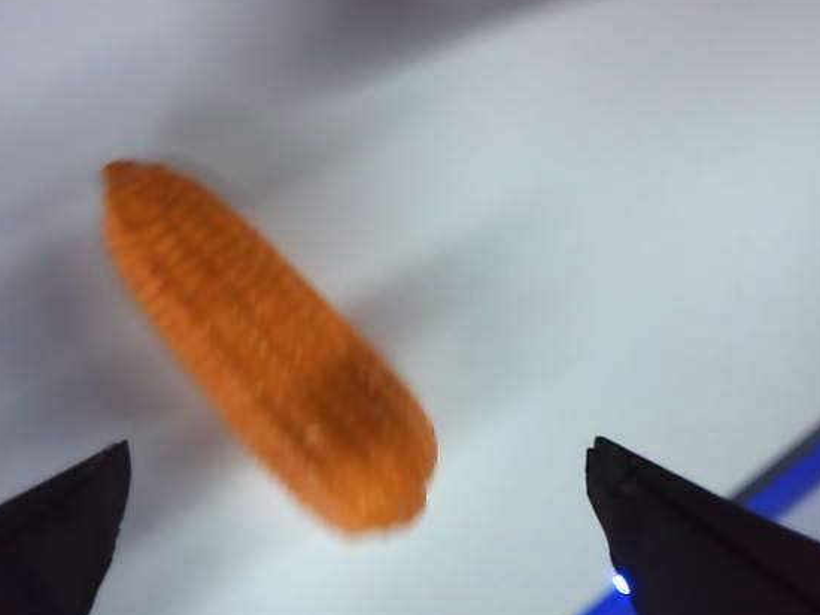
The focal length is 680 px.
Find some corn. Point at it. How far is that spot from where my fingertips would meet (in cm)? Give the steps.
Where the fingertips would meet: pixel (361, 463), depth ≈ 13.3 cm
Corn: pixel (270, 348), depth ≈ 18.4 cm
Forward = object depth − fingertip depth = 18.4 − 13.3 = 5.1 cm
Right of the fingertips ≈ -2.5 cm
Down from the fingertips ≈ -2.1 cm
Total distance = √(forward² + right² + down²) = √(5.1² + (-2.5)² + (-2.1)²) = 6.1 cm
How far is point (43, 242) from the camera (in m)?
0.225
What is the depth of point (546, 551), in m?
0.261
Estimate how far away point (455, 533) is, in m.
0.254
